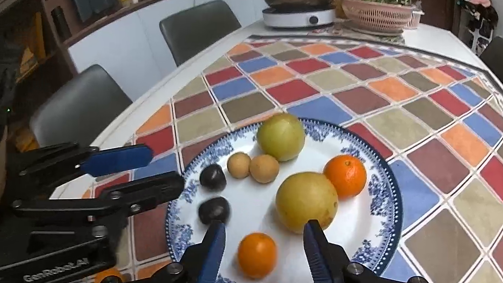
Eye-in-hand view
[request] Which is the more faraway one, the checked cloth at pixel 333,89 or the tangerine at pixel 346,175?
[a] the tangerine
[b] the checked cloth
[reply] [b]
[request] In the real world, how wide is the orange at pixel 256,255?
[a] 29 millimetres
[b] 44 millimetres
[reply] [a]
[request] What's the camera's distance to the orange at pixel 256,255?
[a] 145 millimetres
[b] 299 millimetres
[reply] [a]
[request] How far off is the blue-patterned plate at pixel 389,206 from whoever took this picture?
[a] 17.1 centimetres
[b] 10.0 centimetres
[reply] [a]
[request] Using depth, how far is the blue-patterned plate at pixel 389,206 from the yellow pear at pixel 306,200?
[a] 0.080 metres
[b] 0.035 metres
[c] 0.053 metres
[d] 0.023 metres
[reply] [a]
